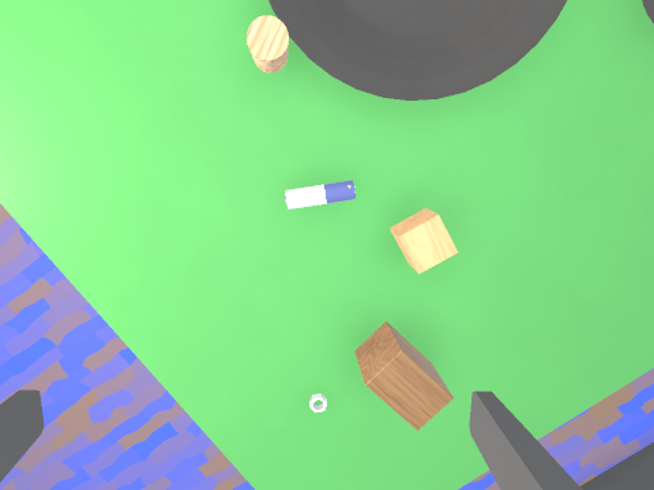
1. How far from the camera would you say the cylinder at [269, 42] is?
28.0cm
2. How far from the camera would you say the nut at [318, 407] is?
40.6cm
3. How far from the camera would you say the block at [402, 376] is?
34.8cm
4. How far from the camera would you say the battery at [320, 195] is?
35.5cm
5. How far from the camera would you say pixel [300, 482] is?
42.4cm
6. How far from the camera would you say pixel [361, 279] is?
38.7cm
